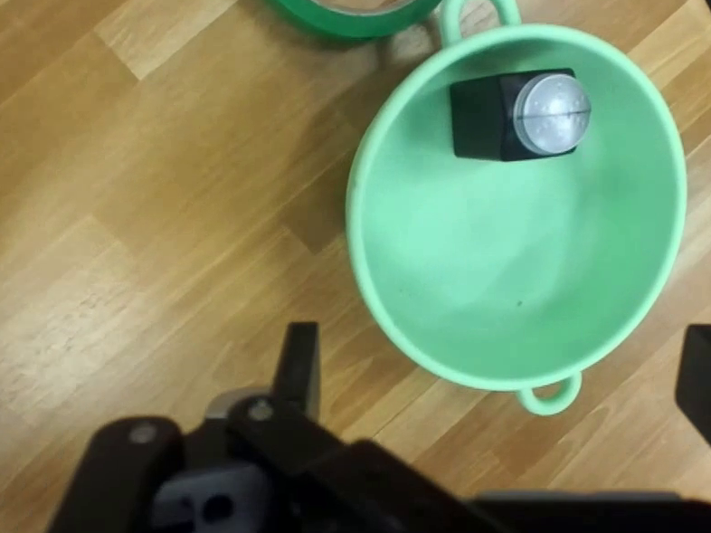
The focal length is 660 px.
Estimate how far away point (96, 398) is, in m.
0.301
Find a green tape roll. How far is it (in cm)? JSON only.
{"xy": [333, 22], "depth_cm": 26.8}
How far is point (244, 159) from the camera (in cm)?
29.5
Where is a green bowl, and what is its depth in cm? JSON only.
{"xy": [514, 252], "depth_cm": 33.9}
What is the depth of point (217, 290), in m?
0.305
